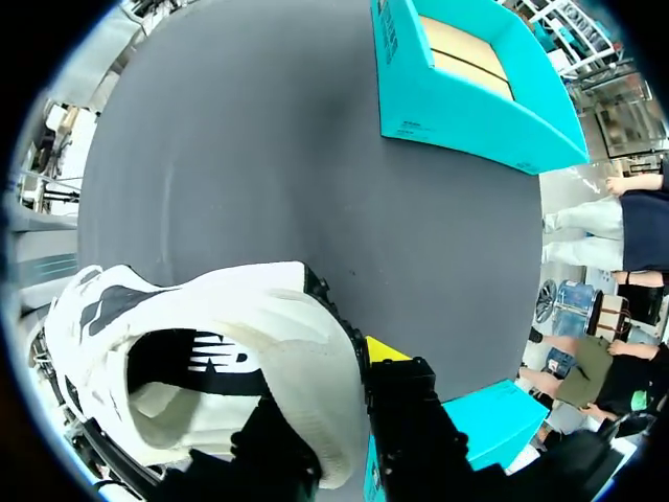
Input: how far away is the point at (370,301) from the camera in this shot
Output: Roughly 26 cm
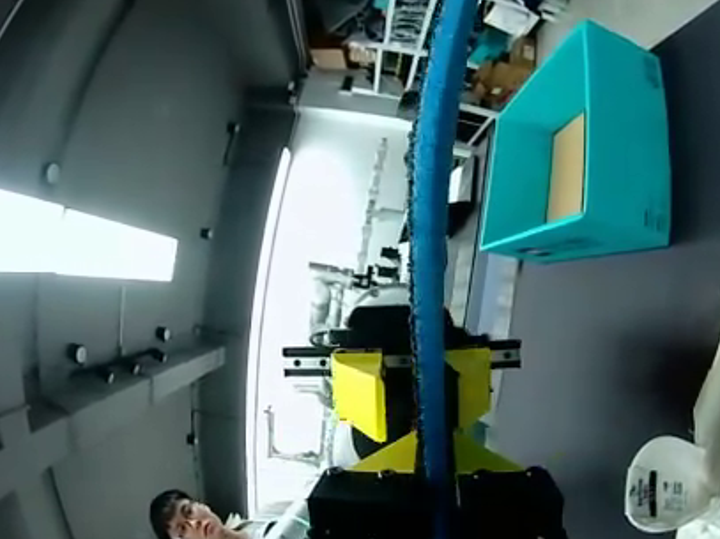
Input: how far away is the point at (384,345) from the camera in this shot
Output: Roughly 21 cm
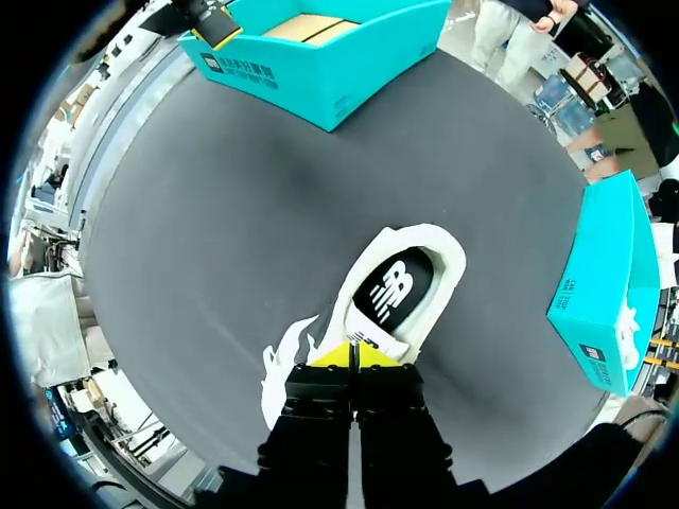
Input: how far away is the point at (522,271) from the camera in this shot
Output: Roughly 25 cm
